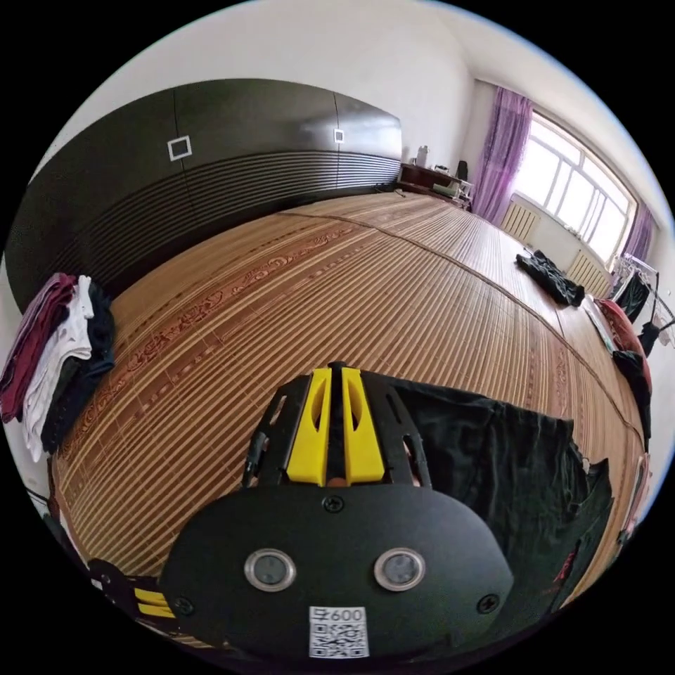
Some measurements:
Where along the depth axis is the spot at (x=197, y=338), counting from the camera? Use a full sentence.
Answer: Judging by eye, the spot at (x=197, y=338) is 29.5cm from the camera.
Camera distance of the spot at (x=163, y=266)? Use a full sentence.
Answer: The camera is separated from the spot at (x=163, y=266) by 51.2cm.
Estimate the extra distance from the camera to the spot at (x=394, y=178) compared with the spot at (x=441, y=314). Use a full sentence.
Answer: The camera's distance to the spot at (x=394, y=178) is greater than its distance to the spot at (x=441, y=314) by 90.6cm.
